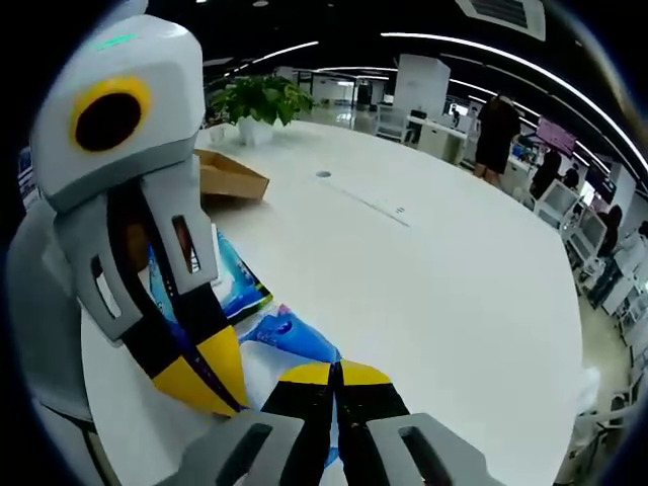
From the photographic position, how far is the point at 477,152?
188.6cm

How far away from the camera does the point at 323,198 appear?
0.400m

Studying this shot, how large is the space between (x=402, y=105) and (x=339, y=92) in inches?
77.78

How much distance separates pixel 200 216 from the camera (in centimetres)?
8.3

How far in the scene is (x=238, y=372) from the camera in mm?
87

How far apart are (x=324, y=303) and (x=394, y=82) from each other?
628.6 cm

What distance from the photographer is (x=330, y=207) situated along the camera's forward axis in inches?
14.97

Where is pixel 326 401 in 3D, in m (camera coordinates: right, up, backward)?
(-0.002, -0.053, -0.067)

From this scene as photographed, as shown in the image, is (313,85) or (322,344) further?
(313,85)

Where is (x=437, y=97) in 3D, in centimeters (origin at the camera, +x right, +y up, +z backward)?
(257.0, 399.0, -367.3)

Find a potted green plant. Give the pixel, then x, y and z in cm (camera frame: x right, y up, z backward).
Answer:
[258,96], at (-25.6, 56.2, -54.7)

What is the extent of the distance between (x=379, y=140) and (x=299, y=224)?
2.605 ft

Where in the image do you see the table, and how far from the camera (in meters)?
(435, 294), 0.248 meters

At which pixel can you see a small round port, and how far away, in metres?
(323, 174), 0.490 metres

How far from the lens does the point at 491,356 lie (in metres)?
0.181

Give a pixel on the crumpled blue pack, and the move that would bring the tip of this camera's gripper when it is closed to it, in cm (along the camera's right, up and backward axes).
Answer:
[289, 334], offset (-4.0, 0.7, -0.4)

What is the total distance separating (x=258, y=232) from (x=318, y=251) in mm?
102

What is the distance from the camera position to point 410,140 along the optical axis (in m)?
2.823

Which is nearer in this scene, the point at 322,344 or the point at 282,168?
the point at 322,344

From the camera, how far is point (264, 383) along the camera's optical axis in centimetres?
16.2

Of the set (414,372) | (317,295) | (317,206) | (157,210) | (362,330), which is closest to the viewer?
(157,210)

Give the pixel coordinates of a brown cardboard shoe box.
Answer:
[231,179]
